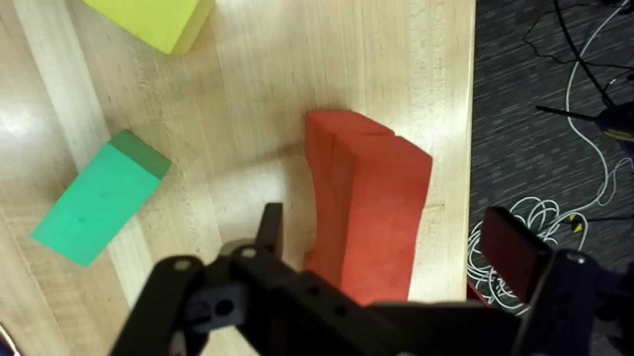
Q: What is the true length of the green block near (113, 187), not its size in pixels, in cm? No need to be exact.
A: The estimated length of the green block near (113, 187) is 8 centimeters.
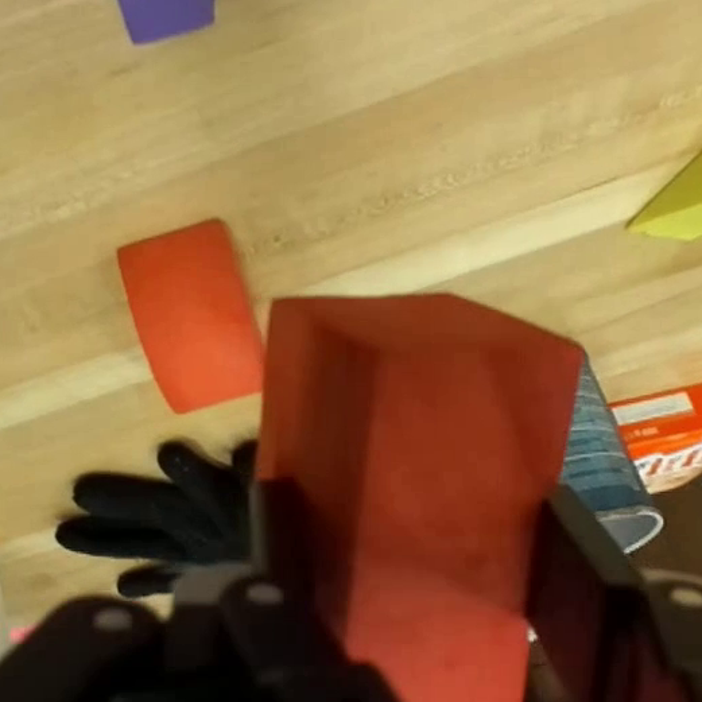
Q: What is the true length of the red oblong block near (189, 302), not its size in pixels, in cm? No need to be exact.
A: The estimated length of the red oblong block near (189, 302) is 6 centimeters.
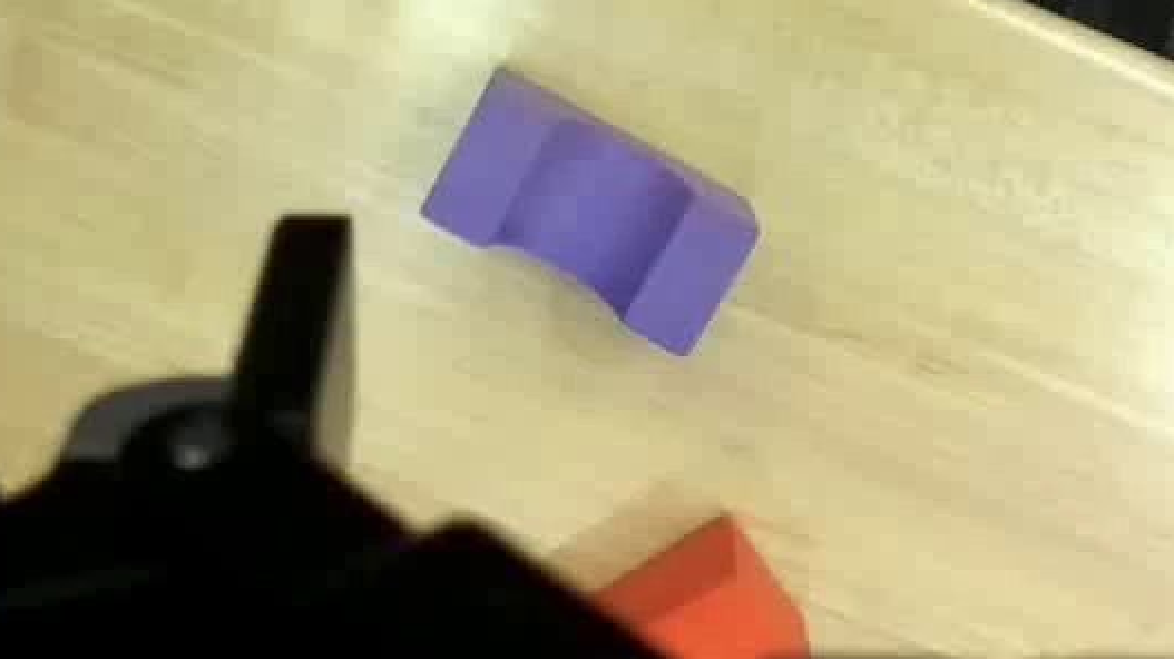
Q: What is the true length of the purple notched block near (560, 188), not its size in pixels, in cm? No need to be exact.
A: The estimated length of the purple notched block near (560, 188) is 8 centimeters.
